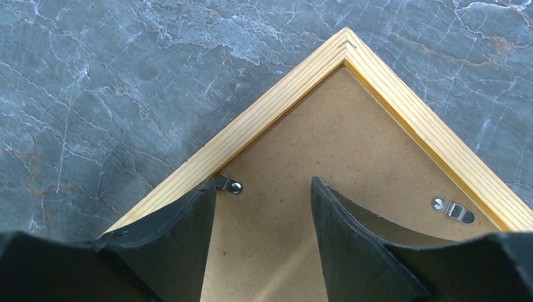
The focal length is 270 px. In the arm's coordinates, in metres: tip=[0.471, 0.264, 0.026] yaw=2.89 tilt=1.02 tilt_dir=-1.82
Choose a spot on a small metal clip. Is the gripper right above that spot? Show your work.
Small metal clip: at (449, 207)
Spot straight below the gripper: (263, 183)
Gap right in the picture ≈ 0.105 m
Gap up in the picture ≈ -0.014 m
Picture right, in the arm's axes = (cos(yaw), sin(yaw)) = (cos(2.89), sin(2.89)) = (-0.969, 0.249)
Picture up, in the arm's axes = (-sin(yaw), cos(yaw)) = (-0.249, -0.969)
Move = gap right × picture right + gap up × picture up = 0.105 × (-0.969, 0.249) + (-0.014) × (-0.249, -0.969) = (-0.098, 0.040) m
Goal = tip + move = (0.471, 0.264) + (-0.098, 0.040) = (0.373, 0.304) m
Length of the move = √((-0.098)² + 0.040²) = 0.106 m
Lined up (within 0.02 m)? 0.106 ≥ 0.02, so no
